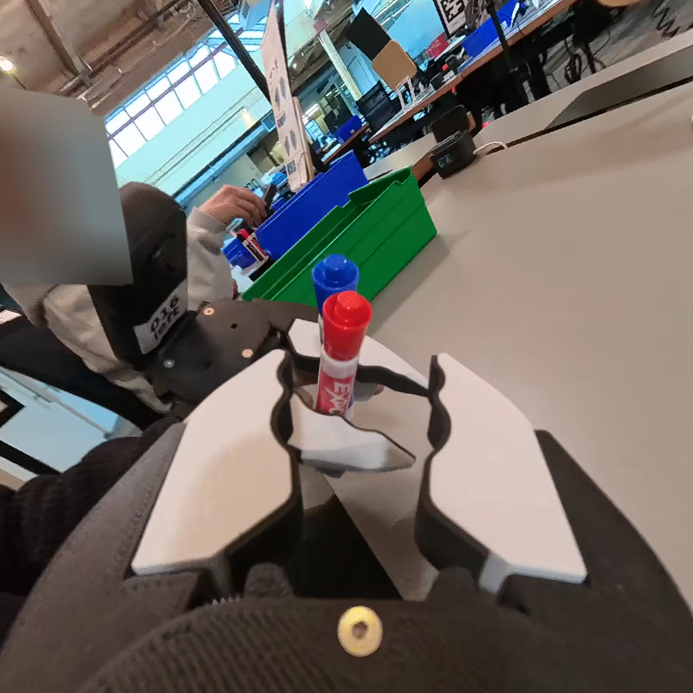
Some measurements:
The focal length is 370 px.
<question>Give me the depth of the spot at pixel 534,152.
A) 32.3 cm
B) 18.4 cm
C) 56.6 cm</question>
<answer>C</answer>
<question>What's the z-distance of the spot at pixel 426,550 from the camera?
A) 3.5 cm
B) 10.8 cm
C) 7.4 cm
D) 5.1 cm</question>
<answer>C</answer>
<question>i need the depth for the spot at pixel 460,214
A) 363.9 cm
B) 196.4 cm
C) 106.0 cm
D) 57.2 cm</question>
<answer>D</answer>
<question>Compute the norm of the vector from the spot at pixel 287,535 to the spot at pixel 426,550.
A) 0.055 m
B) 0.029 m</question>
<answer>B</answer>
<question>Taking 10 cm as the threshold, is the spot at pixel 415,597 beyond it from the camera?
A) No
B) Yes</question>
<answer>B</answer>
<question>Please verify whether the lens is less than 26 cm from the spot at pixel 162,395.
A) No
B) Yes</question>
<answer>B</answer>
